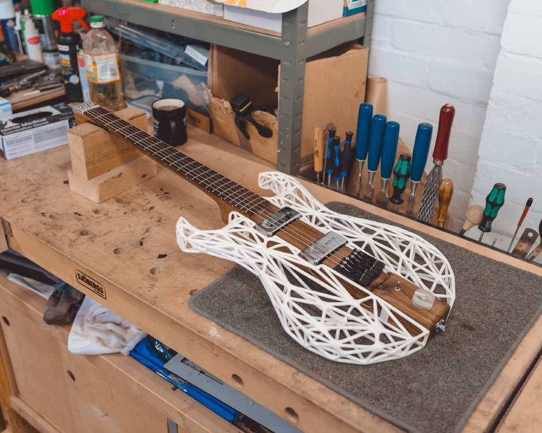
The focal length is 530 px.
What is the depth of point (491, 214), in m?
0.921
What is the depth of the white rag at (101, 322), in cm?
105.0
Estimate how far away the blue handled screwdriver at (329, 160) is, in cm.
112.4
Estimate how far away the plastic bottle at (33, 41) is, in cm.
155.2
